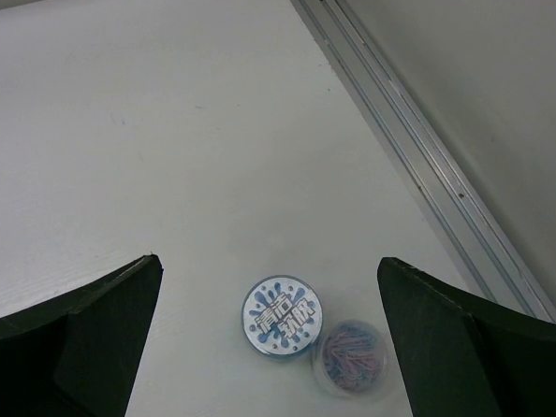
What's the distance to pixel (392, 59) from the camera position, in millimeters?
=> 532
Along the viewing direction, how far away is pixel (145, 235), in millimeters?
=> 366
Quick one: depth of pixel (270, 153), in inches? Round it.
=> 16
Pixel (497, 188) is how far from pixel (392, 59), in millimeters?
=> 230
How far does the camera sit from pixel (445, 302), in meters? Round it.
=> 0.09
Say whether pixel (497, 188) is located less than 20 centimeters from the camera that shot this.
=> No.
